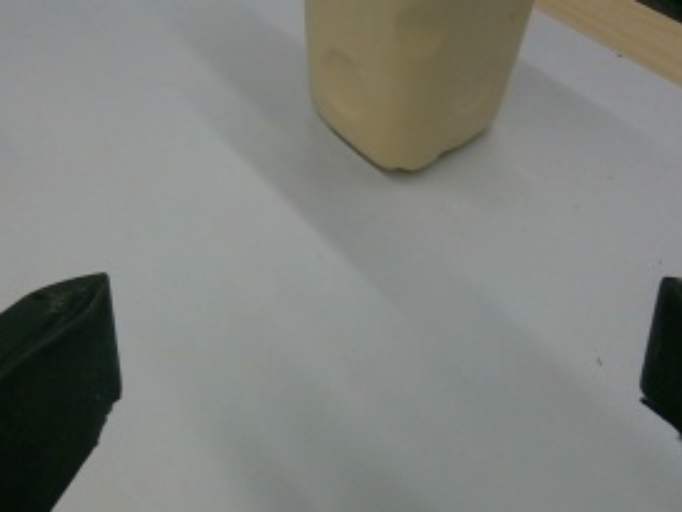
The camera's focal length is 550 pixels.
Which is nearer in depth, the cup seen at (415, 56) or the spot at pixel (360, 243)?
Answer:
The cup seen at (415, 56) is closer to the camera.
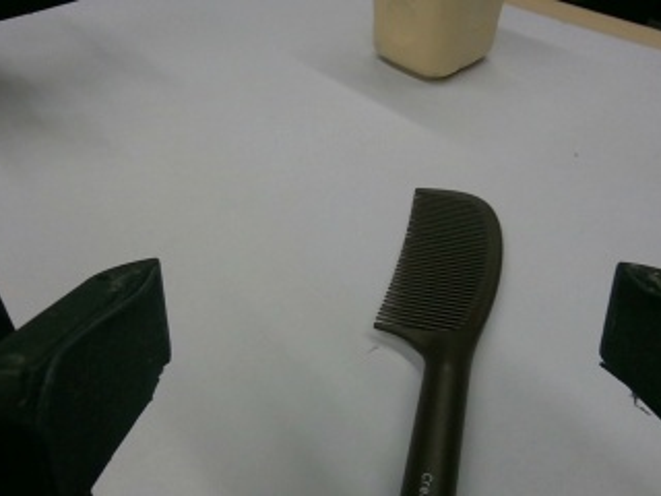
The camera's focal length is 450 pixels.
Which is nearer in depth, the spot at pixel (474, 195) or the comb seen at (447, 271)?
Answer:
The comb seen at (447, 271) is closer to the camera.
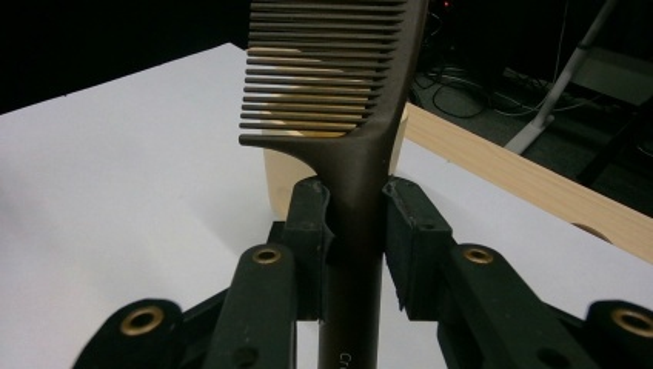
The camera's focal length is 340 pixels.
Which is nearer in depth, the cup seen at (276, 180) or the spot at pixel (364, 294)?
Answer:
The spot at pixel (364, 294) is closer to the camera.
